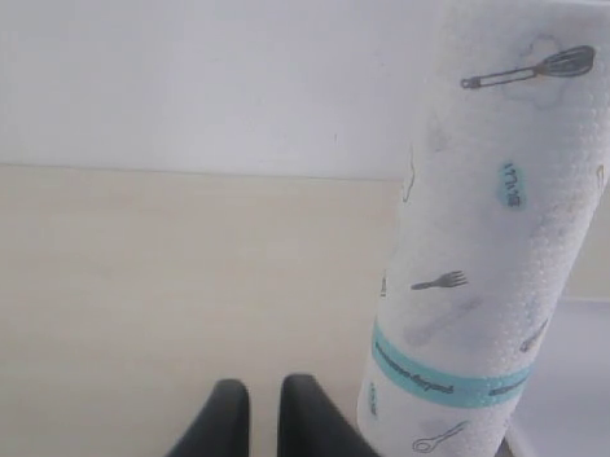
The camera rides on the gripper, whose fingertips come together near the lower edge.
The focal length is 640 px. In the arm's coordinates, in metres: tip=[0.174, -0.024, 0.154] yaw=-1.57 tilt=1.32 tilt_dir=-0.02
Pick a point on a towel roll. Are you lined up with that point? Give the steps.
Towel roll: at (494, 233)
Going straight down, the gripper lands: below the picture
Error right in the picture ~ 0.094 m
Error up in the picture ~ 0.144 m
Picture right, in the arm's axes = (cos(yaw), sin(yaw)) = (cos(-1.57), sin(-1.57)) = (0.001, -1.000)
Picture up, in the arm's axes = (-sin(yaw), cos(yaw)) = (1.000, 0.001)
Move = error right * picture right + error up * picture up = 0.094 * (0.001, -1.000) + 0.144 * (1.000, 0.001) = (0.144, -0.094) m
Target = tip + move = (0.174, -0.024) + (0.144, -0.094) = (0.318, -0.118) m
Distance to move = sqrt(0.144**2 + (-0.094)**2) = 0.172 m
Lined up (within 0.02 m)? 0.172 >= 0.02, so no
